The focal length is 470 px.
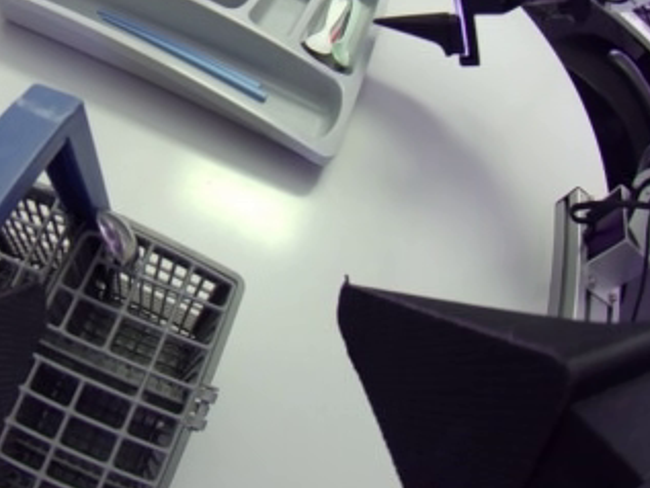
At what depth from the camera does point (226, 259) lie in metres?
0.322

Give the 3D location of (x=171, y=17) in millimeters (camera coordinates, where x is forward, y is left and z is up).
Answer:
(366, 131, 204)

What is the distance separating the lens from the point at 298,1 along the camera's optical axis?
0.449m

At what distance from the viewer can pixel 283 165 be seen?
37.2 cm

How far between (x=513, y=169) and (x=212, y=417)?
39.1 cm

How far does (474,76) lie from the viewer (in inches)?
20.78

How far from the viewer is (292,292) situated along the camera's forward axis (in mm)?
332

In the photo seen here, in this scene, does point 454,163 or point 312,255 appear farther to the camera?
point 454,163

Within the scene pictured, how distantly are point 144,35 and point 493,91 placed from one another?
409 millimetres

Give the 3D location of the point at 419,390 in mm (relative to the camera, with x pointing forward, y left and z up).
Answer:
(82, -18, -27)

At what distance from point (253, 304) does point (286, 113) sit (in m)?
0.172

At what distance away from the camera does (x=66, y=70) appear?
1.085 feet

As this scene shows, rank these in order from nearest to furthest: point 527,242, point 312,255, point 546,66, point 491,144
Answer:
point 312,255 < point 527,242 < point 491,144 < point 546,66

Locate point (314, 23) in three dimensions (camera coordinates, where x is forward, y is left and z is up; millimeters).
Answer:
(430, 2, 218)

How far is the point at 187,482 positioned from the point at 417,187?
30.2 centimetres

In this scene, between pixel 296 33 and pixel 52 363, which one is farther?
pixel 296 33

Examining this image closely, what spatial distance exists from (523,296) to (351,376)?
197mm

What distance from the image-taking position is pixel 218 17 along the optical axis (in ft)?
1.170

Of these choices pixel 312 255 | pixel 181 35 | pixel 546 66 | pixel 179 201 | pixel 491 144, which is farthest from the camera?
pixel 546 66

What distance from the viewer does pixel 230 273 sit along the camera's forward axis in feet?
0.641

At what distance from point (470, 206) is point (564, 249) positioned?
120 mm

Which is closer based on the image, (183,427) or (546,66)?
(183,427)

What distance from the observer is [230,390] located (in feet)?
0.952
